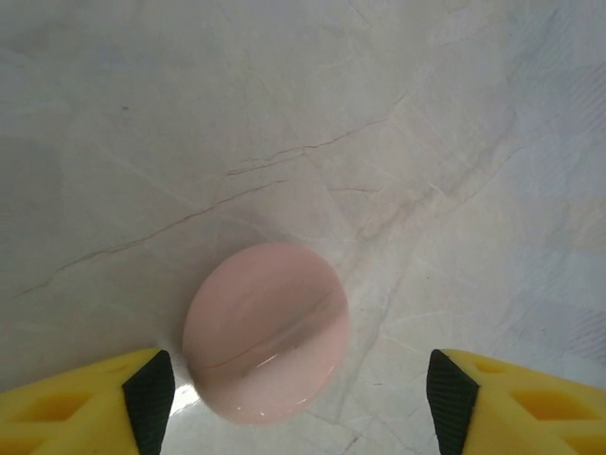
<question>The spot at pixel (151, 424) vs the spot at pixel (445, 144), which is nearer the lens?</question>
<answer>the spot at pixel (151, 424)</answer>
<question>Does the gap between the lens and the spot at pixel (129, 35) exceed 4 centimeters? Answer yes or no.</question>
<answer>yes</answer>
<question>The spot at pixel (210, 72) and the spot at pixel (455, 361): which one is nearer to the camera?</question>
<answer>the spot at pixel (455, 361)</answer>
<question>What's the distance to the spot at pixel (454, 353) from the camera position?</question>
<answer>approx. 8.1 centimeters</answer>
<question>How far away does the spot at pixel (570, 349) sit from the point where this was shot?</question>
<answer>approx. 34.9 centimeters</answer>
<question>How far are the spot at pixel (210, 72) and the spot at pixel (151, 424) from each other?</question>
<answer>approx. 8.6 centimeters</answer>
